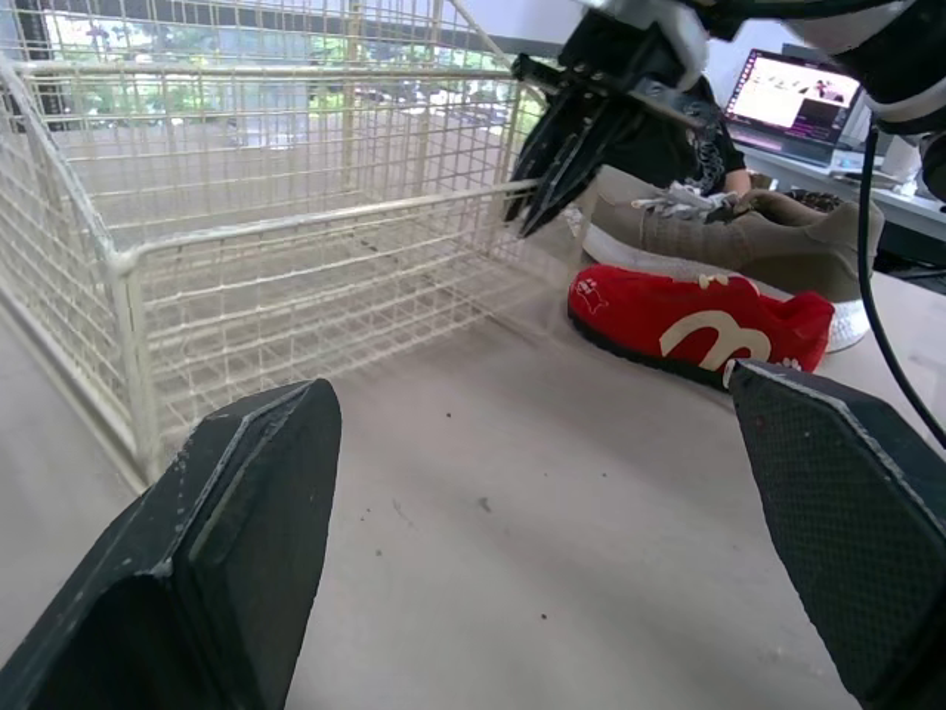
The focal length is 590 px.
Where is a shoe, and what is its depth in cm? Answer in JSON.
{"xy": [685, 329], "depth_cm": 34.9}
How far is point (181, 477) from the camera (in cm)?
6.4
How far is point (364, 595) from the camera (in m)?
0.194
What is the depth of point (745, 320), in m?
0.335
